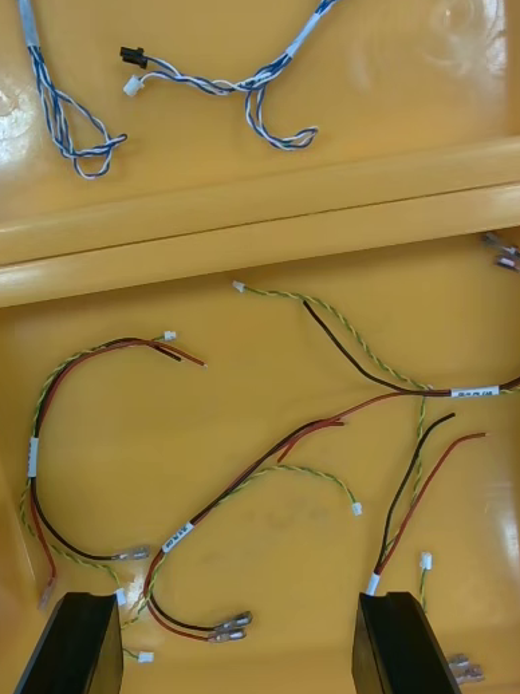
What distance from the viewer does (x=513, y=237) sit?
25.5 centimetres

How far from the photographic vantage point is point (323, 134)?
242mm

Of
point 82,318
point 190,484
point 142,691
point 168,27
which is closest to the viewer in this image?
point 168,27

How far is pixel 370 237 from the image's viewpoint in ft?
0.630

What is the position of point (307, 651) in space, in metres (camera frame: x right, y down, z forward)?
(0.028, 0.180, 0.310)

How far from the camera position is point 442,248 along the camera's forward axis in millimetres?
256

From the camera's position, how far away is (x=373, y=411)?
275mm

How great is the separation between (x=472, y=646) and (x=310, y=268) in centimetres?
24.1

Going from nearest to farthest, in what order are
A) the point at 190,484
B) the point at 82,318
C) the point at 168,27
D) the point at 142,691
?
1. the point at 168,27
2. the point at 82,318
3. the point at 190,484
4. the point at 142,691

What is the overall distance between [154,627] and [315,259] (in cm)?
23.1

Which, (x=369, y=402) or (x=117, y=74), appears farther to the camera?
(x=369, y=402)

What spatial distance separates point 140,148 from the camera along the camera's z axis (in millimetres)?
242

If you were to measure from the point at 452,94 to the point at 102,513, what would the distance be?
0.273 meters

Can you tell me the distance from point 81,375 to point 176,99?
0.142 m

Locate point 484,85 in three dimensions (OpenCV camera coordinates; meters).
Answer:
(0.100, -0.116, 0.238)

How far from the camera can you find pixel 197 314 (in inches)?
10.34

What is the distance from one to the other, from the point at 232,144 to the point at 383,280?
96 mm

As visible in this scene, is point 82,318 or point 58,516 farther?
point 58,516

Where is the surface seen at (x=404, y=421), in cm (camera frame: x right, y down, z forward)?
(7.4, 3.9, 27.6)

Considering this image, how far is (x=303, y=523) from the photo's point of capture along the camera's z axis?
0.290 m

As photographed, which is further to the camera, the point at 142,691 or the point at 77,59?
the point at 142,691

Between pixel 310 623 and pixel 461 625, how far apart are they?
0.088 meters

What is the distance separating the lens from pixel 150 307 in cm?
26.2
